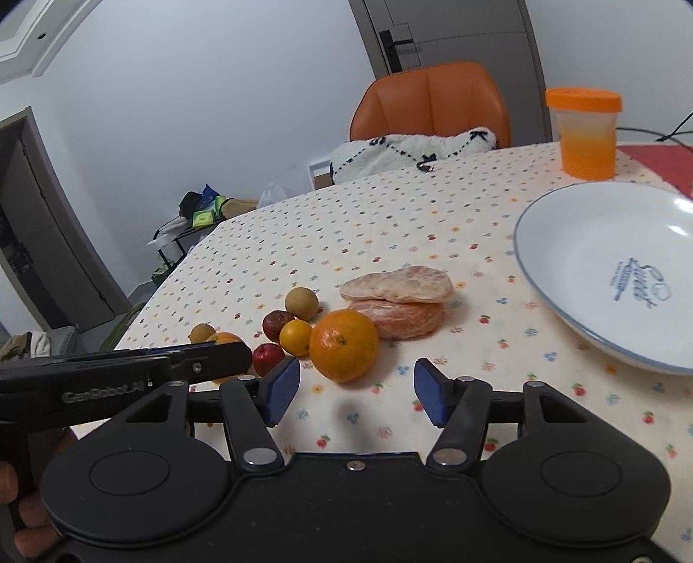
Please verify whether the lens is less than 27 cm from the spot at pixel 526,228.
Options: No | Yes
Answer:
Yes
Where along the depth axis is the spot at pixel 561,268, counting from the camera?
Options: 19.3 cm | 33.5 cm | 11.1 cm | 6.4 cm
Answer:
19.3 cm
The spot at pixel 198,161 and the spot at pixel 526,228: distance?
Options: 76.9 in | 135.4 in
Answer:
76.9 in
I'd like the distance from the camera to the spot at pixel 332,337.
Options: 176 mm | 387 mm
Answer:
176 mm
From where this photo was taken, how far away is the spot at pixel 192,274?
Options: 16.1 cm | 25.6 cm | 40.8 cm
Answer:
40.8 cm
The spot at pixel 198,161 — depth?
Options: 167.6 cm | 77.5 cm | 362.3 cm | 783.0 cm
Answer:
167.6 cm
